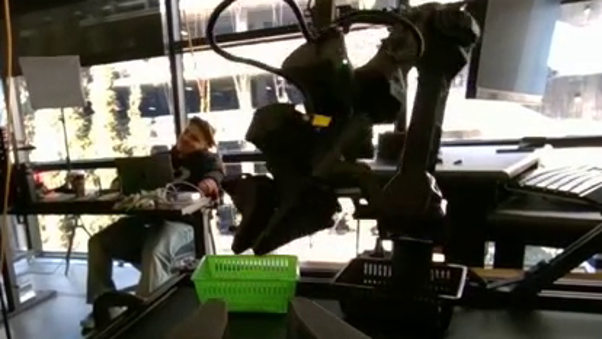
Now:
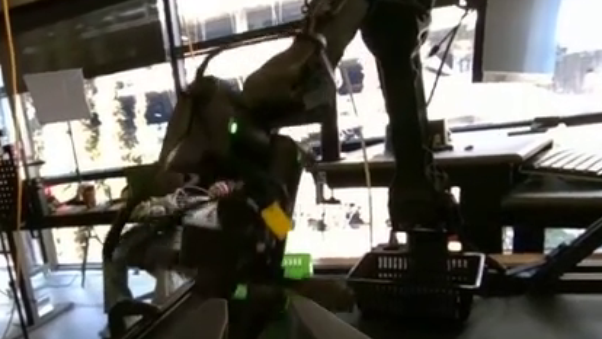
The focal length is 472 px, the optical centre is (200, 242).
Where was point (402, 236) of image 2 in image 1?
[388, 244]
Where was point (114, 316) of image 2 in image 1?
[98, 306]
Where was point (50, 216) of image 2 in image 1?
[37, 202]
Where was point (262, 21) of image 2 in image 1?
[262, 21]
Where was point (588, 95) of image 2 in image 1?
[574, 118]
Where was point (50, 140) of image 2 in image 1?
[41, 126]
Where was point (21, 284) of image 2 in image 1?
[3, 269]
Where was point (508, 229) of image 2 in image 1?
[490, 244]
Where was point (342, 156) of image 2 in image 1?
hidden
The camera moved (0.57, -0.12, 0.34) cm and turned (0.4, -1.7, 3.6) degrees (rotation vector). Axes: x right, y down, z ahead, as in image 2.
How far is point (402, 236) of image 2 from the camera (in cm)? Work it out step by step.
Match in image 1: (388, 244)
Lens distortion: small
With the camera's turn undone = (388, 244) rotated by (-0.4, 1.7, -3.6) degrees = (404, 235)
Shift in x = 404 - 402 = 2 px, too small to triangulate
Depth ≈ 71.8 cm
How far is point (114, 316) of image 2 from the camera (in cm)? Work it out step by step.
Match in image 1: (98, 306)
Lens distortion: small
With the camera's turn undone = (98, 306) rotated by (-0.4, 1.7, -3.6) degrees = (117, 315)
Shift in x = 117 - 114 = 3 px, too small to triangulate
Depth ≈ 69.9 cm
